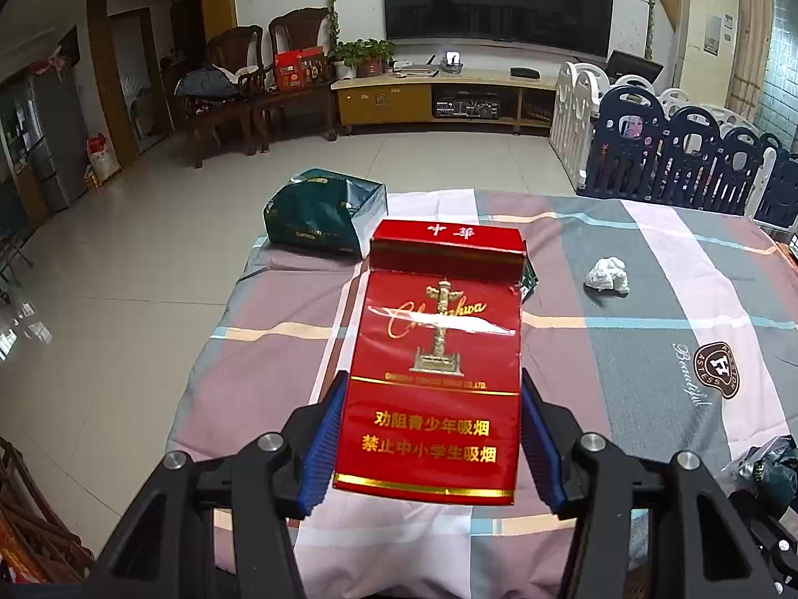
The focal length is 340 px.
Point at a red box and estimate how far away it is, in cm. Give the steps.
Location: (433, 394)
Opposite edges: (354, 352), (519, 370)
Size in the image = √((519 − 354)² + (370 − 352)²) = 166 px
Actual size ≈ 5.5 cm
Distance from the camera = focal length × actual size ÷ size in the image = 340 × 5.5 ÷ 166 = 11.3 cm
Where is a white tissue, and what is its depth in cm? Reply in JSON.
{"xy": [609, 274], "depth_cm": 35.7}
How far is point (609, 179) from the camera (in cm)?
143.1
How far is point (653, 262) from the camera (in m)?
0.421
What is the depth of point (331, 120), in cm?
205.2
